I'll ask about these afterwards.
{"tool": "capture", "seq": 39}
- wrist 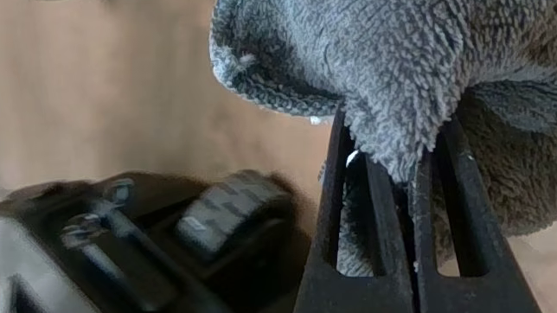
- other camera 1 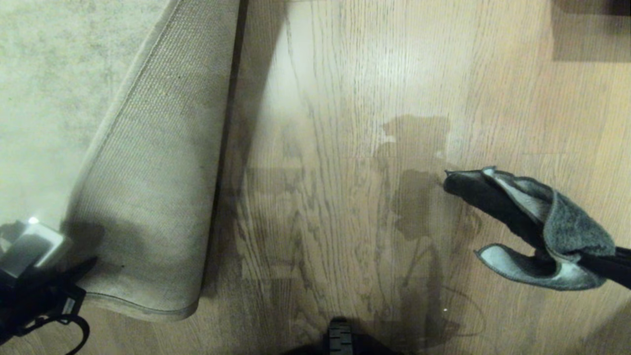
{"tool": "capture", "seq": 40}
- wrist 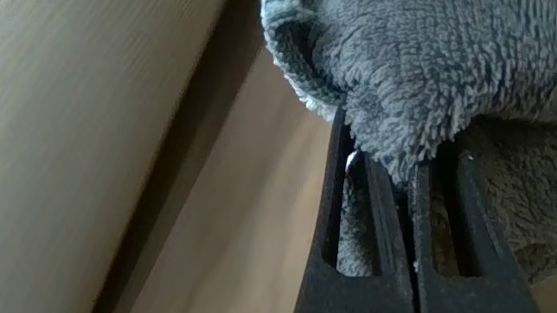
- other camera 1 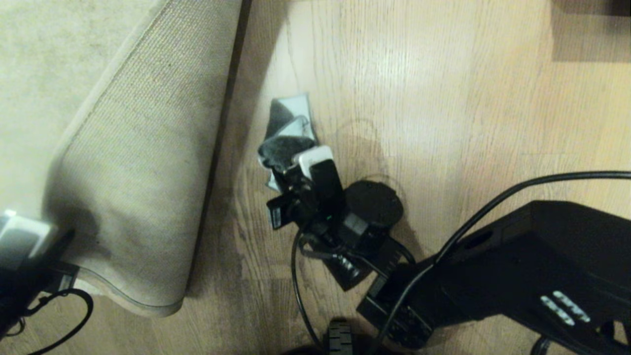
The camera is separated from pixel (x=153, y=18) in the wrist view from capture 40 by 239 mm.
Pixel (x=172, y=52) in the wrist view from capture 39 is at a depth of 687 mm.
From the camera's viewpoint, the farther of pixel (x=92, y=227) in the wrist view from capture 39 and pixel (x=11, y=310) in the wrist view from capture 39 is pixel (x=11, y=310) in the wrist view from capture 39.
